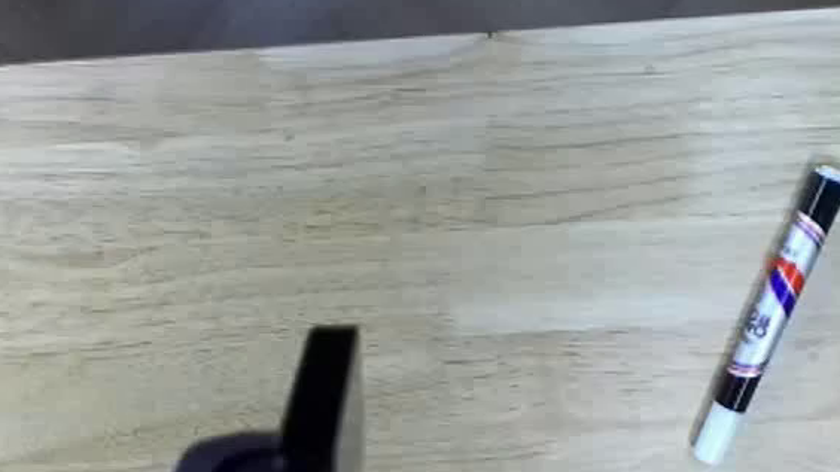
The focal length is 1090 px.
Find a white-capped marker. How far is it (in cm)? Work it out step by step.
Position in the image: (772, 307)
Endpoints: (701, 461), (835, 167)
Size in the image = √((835 - 701)² + (461 - 167)²) = 323 px
Actual size ≈ 14.8 cm
Distance from the camera = focal length · actual size / size in the image = 1090 · 14.8 / 323 = 49.9 cm
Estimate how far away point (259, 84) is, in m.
0.486
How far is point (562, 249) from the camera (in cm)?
49.9
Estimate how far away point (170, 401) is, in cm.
52.2
